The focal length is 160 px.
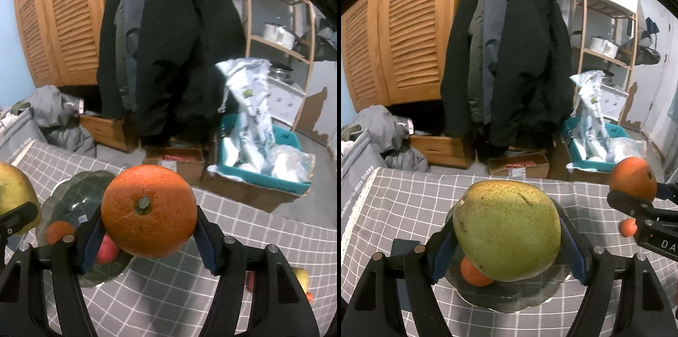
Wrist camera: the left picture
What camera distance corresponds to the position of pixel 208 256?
73 mm

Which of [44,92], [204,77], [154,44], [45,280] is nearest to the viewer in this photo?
[45,280]

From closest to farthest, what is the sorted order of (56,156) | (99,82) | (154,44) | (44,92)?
(154,44), (56,156), (99,82), (44,92)

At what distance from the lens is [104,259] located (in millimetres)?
219

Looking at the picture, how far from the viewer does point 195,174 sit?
2.361ft

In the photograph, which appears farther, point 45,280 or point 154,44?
point 154,44

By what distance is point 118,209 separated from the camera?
81mm

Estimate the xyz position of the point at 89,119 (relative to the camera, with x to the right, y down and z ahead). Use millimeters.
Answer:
(-449, -289, 815)

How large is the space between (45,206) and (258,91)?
0.686m

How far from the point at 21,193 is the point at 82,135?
87.2 cm

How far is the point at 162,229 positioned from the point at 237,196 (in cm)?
49.3

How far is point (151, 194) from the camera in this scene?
0.083 m

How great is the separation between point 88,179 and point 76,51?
619 millimetres

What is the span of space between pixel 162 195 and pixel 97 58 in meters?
0.696

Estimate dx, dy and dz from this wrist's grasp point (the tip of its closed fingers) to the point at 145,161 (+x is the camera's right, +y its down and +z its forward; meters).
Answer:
(-0.088, -0.070, 0.577)

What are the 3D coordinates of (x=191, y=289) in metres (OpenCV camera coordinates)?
(0.048, 0.212, 0.221)

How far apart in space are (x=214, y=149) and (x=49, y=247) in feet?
1.740

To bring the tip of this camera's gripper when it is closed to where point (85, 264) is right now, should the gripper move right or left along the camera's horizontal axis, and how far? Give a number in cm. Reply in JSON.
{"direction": "left", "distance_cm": 2.3}

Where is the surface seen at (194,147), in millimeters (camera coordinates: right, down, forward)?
(130, -105, 792)

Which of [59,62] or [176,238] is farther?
[59,62]

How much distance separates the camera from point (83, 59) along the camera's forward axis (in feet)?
1.705

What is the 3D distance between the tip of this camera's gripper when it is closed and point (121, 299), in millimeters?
208

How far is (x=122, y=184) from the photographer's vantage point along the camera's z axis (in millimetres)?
89

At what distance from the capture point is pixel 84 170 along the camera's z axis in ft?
1.223

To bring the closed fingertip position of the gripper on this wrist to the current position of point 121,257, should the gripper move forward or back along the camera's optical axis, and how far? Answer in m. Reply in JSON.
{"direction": "forward", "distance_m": 0.125}

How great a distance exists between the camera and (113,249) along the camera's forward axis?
230 mm

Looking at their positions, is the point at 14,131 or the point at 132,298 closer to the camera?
the point at 132,298
